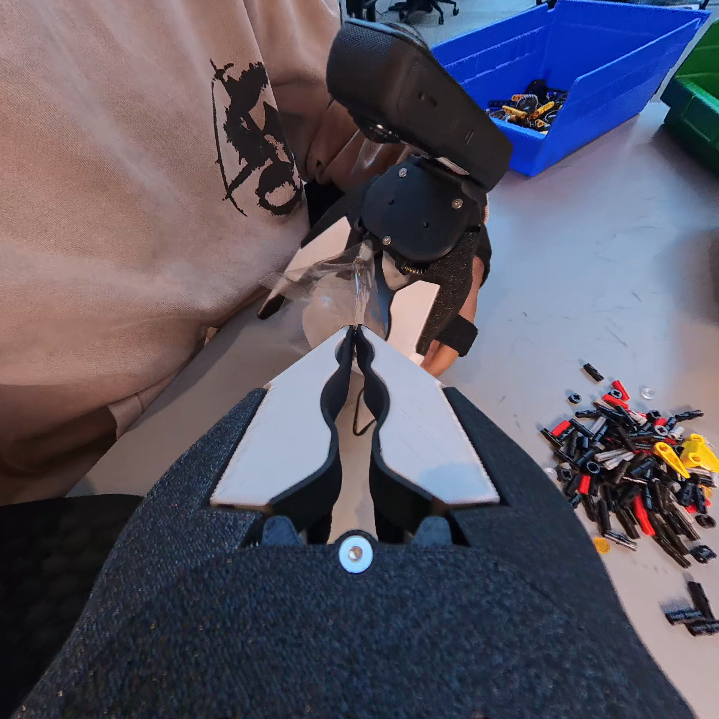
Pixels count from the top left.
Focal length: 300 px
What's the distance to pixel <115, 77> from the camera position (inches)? ~7.9 inches
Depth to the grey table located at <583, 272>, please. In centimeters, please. ~30.2 centimeters
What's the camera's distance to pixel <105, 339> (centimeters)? ~21.9 centimeters
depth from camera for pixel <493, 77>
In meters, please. ~0.482 meters
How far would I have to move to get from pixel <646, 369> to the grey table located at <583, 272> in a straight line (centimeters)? ~11.4 centimeters
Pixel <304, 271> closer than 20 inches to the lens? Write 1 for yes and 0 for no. 1
